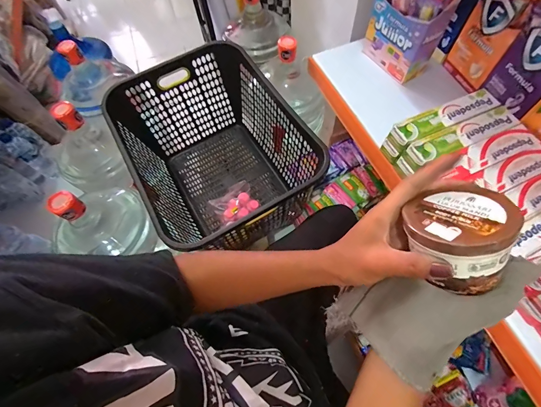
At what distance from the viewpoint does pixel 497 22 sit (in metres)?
0.510

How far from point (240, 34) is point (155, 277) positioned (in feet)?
3.705

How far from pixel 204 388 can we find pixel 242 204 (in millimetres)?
613

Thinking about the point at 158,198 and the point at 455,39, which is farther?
the point at 158,198

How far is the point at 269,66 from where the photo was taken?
99.1 centimetres

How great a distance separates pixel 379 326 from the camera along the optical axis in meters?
0.267

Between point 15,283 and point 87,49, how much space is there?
119.1 cm

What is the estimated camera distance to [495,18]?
510 millimetres

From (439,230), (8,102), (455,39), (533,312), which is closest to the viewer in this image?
(439,230)

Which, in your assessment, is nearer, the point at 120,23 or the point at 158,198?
the point at 158,198

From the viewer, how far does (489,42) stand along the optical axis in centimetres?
54.0

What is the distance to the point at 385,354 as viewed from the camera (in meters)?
0.255

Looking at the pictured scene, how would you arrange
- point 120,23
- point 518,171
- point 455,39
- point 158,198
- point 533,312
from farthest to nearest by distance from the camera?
1. point 120,23
2. point 158,198
3. point 455,39
4. point 518,171
5. point 533,312

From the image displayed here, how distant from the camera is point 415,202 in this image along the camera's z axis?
25.4 cm

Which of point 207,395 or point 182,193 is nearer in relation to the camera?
point 207,395

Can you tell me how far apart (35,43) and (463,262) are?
1.793 m

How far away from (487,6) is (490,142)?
25.6 cm

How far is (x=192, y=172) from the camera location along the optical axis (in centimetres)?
103.2

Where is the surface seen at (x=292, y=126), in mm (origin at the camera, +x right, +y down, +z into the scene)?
(60, -210, 790)

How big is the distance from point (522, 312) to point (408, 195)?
1.140 feet

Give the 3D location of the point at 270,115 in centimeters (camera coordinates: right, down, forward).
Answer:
(0.2, -26.9, 89.1)

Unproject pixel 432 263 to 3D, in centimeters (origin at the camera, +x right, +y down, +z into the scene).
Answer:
(12.5, 4.6, 21.9)

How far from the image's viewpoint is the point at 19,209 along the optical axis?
42.02 inches
